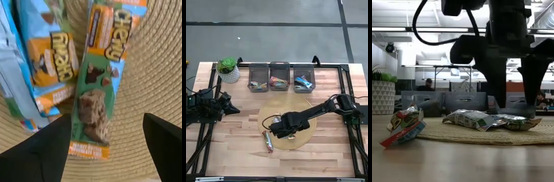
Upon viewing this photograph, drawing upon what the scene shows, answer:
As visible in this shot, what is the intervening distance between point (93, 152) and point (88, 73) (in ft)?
0.235

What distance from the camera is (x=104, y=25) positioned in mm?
106

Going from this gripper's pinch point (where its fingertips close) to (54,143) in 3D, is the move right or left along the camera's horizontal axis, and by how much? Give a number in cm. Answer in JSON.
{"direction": "left", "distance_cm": 2.7}

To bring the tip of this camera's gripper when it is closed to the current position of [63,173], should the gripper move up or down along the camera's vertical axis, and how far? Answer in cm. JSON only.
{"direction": "down", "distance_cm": 6.5}

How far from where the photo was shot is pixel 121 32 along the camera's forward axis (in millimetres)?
108

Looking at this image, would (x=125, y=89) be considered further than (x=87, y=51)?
Yes

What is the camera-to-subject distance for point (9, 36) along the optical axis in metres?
0.098

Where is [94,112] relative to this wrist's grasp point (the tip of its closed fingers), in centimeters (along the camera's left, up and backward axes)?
(0.8, 0.3, -1.7)

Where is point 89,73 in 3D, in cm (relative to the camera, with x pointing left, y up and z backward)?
(0.1, 1.3, -11.5)

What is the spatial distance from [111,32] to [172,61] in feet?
0.207

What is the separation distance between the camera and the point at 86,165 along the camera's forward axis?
16.3 cm

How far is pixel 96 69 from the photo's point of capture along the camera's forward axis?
11.4 centimetres

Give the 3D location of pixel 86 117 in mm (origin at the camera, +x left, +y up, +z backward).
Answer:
(4, -21, -128)

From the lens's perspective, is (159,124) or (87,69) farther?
(87,69)

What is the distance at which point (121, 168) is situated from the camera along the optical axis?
16.6cm

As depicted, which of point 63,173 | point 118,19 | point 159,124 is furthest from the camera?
point 63,173

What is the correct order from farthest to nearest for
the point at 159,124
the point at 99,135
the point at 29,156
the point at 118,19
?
the point at 99,135 > the point at 118,19 > the point at 159,124 > the point at 29,156

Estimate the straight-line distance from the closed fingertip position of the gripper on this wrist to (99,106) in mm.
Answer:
18

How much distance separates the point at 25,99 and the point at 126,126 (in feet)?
0.298

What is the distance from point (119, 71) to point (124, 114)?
1.85 inches

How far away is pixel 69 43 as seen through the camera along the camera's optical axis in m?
0.109

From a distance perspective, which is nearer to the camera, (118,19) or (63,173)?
(118,19)

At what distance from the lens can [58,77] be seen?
11.3cm

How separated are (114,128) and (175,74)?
71mm

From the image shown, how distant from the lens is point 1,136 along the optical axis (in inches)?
5.80

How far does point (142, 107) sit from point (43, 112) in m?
0.085

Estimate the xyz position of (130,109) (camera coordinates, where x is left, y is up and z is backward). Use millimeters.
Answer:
(-35, -16, -147)
